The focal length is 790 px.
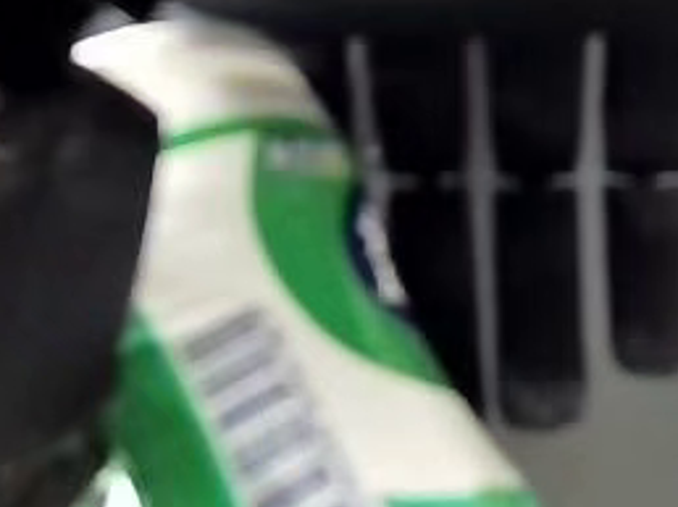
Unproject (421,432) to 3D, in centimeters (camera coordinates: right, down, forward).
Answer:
(0.9, 2.0, 8.9)

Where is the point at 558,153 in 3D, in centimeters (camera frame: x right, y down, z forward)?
(3.4, -1.6, 12.1)

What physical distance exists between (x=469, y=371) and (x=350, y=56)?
0.050 metres

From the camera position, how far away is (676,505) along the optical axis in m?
0.494

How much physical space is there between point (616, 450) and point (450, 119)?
446mm

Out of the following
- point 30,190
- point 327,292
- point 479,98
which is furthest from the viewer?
point 479,98

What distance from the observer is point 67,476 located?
88 millimetres

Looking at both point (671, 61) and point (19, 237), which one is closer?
point (19, 237)

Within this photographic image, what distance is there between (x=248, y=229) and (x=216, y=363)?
0.051 ft

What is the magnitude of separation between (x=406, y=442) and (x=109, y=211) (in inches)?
1.51

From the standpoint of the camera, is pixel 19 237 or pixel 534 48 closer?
pixel 19 237

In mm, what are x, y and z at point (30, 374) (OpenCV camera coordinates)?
(-26, 10, 77)

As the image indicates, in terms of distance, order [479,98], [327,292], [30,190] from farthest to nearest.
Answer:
[479,98]
[327,292]
[30,190]

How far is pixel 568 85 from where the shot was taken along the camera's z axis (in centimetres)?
11.2

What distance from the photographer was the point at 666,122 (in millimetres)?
115

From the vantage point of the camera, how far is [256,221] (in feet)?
0.314

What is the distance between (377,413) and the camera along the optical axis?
0.292ft

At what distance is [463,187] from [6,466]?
2.92 inches

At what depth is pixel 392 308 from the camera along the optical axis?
0.099 m

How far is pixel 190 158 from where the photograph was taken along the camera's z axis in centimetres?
9.7

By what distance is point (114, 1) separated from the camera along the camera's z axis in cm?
7.3

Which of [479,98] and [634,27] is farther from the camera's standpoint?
[479,98]

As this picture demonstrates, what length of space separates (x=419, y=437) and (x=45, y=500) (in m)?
0.037
